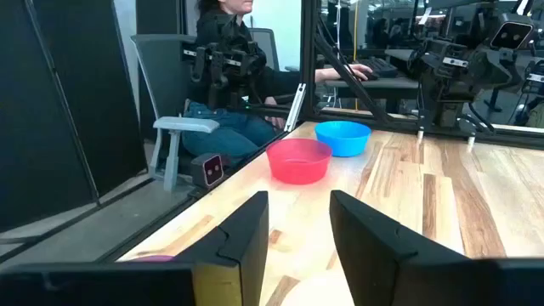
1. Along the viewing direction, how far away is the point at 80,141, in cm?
173.8
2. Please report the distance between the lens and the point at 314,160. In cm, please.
54.0
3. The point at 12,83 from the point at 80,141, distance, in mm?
445
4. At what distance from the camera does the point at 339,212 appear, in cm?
9.2
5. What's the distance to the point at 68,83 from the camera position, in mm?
1644
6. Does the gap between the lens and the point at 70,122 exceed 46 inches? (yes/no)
Yes
